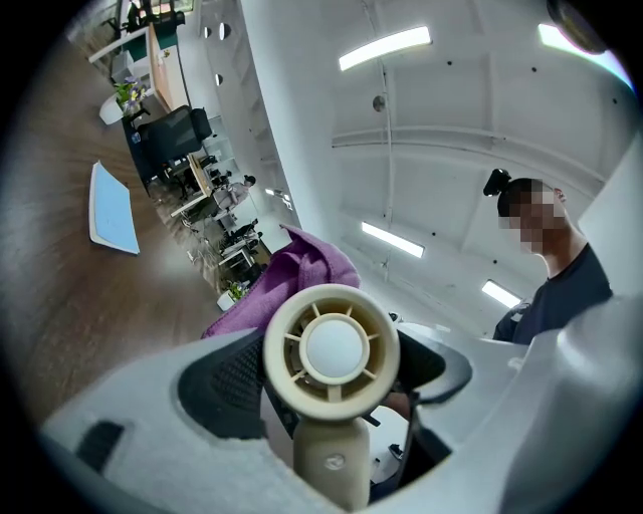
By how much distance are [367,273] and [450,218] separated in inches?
86.71

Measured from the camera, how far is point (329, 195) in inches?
132.47

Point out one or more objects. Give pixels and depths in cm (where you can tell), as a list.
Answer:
- small cream hand-held fan [331, 345]: 8.0 cm
- cloth [300, 273]

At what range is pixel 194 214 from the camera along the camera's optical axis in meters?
2.363

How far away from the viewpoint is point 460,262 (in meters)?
1.983

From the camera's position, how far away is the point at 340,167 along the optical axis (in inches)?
125.12

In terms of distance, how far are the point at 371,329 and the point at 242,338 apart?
8.0 cm

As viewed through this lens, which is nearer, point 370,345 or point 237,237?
point 370,345

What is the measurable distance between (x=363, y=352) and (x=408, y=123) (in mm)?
2838

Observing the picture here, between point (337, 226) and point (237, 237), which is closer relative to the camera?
point (337, 226)

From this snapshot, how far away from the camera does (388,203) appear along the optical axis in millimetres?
2686

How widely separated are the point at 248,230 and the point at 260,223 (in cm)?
74.4

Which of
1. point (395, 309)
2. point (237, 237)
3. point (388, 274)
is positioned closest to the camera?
point (395, 309)

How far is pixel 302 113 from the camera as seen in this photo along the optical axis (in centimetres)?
216.3

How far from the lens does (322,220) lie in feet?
11.729

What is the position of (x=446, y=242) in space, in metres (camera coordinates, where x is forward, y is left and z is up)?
(2.132, -1.980, 0.178)

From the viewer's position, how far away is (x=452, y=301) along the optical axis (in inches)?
91.90

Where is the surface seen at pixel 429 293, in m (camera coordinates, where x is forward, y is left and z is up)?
(2.658, -2.057, -0.815)
